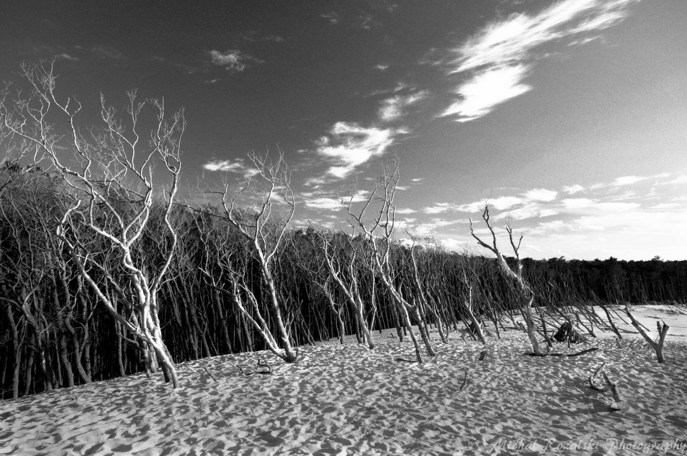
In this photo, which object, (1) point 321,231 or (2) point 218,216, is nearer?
(2) point 218,216

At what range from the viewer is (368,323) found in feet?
84.0

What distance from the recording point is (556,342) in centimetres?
1369

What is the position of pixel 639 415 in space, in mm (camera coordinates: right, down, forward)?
(4734, 3004, 5688)

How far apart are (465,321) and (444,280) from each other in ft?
18.3

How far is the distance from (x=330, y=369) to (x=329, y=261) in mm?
3653

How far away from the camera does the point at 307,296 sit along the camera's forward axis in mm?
21906

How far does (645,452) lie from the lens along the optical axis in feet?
14.8

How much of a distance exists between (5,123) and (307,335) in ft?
44.7

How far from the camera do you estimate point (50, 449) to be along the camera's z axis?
198 inches

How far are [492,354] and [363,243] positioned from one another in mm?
8113

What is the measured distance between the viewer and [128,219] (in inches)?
487

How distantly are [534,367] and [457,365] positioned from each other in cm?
178

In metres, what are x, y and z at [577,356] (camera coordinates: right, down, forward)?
(6.58, 3.61, 9.99)

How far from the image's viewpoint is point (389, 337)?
18.7 metres

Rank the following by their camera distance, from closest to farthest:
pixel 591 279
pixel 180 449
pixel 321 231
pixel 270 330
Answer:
1. pixel 180 449
2. pixel 321 231
3. pixel 270 330
4. pixel 591 279

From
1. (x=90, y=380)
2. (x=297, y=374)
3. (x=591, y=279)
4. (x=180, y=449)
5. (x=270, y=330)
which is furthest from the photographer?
(x=591, y=279)

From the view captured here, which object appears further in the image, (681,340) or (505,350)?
(681,340)

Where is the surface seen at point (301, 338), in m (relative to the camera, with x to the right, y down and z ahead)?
(-2.67, 6.94, 22.33)

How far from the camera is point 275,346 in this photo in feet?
33.0

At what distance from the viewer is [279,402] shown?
6.78 m

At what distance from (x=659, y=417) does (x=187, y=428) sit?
24.5 ft
